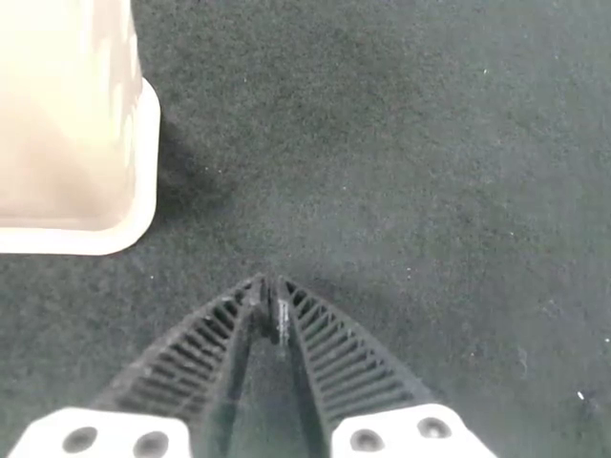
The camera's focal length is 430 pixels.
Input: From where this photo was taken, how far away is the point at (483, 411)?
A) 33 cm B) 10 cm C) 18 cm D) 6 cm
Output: C
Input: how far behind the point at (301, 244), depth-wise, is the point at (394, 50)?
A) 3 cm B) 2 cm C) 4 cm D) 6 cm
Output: C
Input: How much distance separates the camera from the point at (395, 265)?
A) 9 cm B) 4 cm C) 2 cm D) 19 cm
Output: D
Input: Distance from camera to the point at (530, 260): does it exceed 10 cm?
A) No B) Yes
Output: B
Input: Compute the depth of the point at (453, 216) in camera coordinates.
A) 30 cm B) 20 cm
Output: B
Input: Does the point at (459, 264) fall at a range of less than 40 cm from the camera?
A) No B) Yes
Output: B
